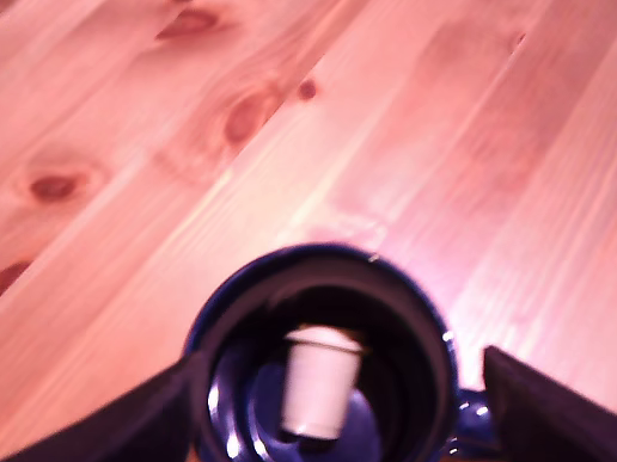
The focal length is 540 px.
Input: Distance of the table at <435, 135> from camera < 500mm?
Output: yes
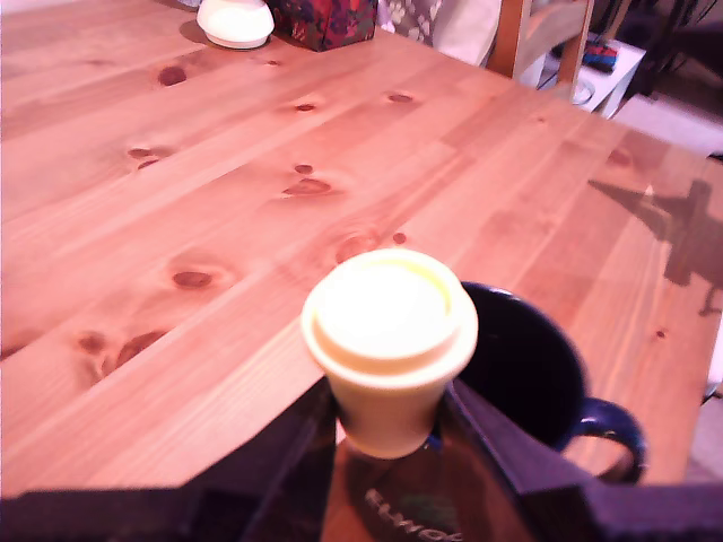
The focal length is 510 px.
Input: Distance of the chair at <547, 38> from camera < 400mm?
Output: no
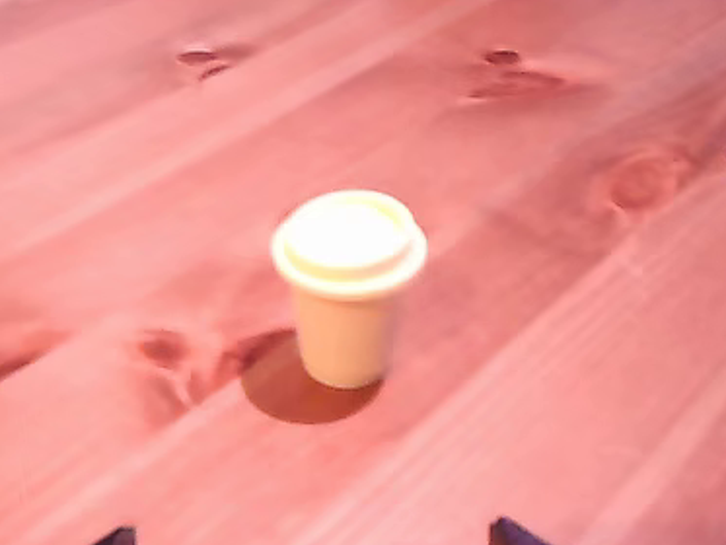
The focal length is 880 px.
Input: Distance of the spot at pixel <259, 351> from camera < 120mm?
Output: no
